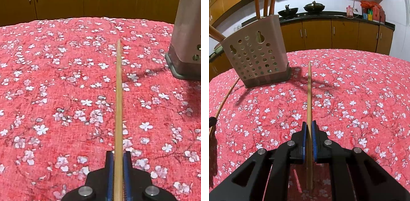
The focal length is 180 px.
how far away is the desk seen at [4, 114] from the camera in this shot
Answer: 161 millimeters
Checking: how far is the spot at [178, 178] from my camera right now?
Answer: 113 millimeters
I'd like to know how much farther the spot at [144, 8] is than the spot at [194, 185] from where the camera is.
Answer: 1064 millimeters
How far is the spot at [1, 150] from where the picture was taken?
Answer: 132 millimeters
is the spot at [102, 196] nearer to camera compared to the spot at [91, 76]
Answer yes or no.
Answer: yes
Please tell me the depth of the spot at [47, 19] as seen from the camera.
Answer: 1243 millimeters
